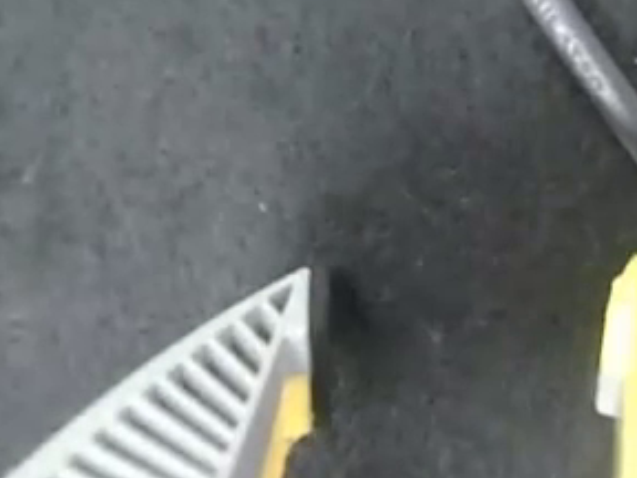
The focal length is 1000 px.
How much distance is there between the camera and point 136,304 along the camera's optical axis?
132mm

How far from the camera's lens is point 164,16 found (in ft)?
0.388

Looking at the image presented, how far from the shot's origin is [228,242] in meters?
0.127

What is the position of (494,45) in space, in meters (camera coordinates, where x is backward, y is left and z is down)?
(-0.115, -0.020, -0.022)

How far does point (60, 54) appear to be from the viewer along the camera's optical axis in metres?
0.121

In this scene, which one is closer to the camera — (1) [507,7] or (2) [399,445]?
(1) [507,7]

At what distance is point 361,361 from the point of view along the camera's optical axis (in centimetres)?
13.1

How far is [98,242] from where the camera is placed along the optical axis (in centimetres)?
12.9

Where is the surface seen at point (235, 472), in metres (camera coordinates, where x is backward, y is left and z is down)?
(-0.096, 0.008, 0.021)

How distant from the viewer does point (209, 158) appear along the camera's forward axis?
0.405ft

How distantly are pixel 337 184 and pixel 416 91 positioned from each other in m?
0.015

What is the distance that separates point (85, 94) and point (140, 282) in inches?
0.98

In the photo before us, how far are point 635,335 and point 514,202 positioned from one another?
0.073ft

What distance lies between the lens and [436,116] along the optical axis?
11.8cm

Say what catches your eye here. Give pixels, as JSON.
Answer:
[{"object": "black cable", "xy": [618, 96]}]

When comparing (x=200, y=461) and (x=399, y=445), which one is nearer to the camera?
(x=200, y=461)
